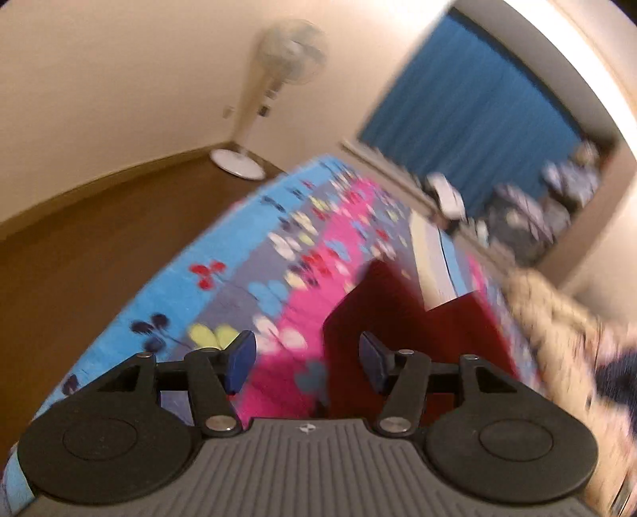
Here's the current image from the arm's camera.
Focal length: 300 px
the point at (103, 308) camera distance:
77.8 cm
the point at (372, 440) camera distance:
5.5 cm
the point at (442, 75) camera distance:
202.1 cm
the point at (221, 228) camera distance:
53.5 cm
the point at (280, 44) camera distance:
136.6 cm
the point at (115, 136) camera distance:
95.3 cm
